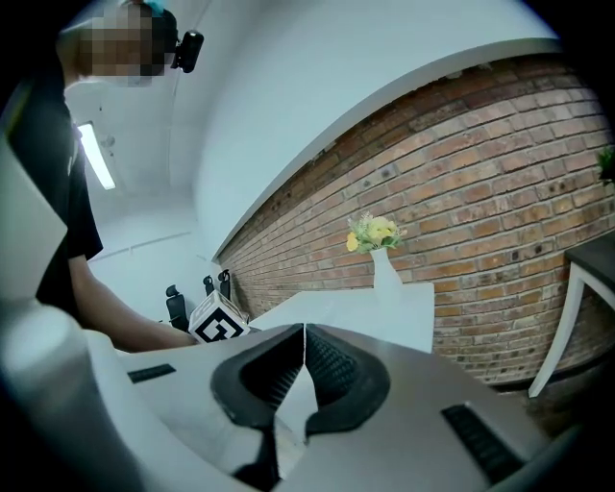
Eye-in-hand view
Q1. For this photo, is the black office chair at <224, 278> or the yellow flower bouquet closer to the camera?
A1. The yellow flower bouquet

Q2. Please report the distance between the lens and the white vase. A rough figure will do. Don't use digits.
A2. Four hundred twenty-eight millimetres

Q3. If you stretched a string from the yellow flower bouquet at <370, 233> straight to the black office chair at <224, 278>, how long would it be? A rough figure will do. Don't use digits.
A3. Two thousand seventy-seven millimetres

